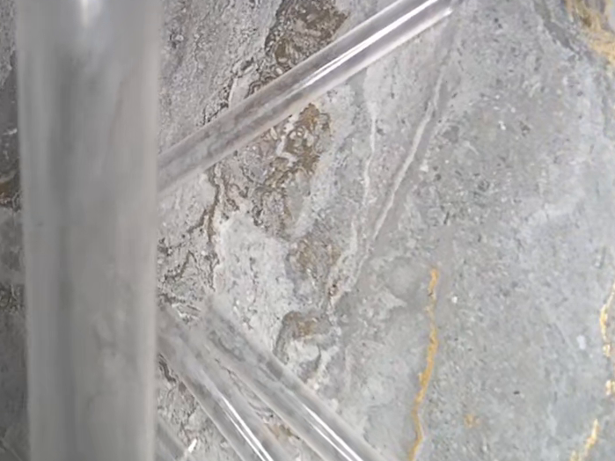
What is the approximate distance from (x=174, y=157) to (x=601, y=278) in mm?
149

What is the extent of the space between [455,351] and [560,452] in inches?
1.56

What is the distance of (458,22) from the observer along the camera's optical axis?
245 mm

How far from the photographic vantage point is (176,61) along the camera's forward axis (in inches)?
9.96

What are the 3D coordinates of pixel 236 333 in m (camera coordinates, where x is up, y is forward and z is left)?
(-0.038, 0.238, 0.029)

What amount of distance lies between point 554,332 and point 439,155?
2.56 inches

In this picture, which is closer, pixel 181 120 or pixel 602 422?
pixel 602 422

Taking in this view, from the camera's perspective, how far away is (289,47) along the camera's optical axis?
0.249 m

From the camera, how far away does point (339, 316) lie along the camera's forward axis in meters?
0.237

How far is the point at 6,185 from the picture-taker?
25.4 centimetres

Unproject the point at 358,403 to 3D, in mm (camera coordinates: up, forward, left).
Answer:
(-58, 233, -15)

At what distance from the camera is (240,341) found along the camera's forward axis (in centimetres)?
23.8

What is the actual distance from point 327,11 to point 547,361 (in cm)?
13.9

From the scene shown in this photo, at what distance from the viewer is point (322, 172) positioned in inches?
9.56

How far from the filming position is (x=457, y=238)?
0.237m
